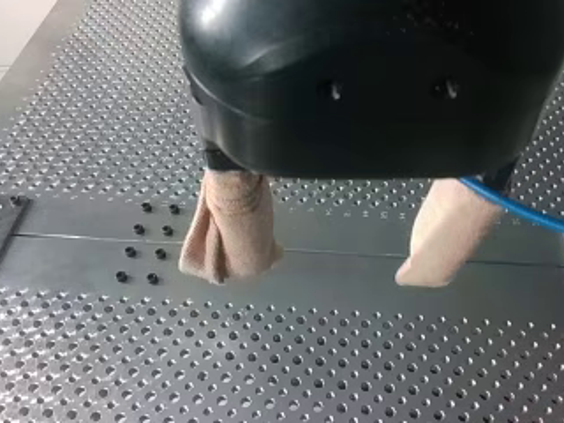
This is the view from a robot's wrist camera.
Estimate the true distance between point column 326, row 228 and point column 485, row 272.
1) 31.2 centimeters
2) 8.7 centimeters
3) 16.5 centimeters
3)
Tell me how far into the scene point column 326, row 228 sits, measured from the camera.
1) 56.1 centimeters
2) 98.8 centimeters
1)
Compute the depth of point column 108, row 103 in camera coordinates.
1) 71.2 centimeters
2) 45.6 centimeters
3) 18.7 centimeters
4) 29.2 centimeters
1)
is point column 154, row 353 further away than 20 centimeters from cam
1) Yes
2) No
1)
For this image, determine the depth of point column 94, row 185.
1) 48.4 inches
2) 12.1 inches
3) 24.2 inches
3)
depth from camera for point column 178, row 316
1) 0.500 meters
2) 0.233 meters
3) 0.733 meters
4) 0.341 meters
1)
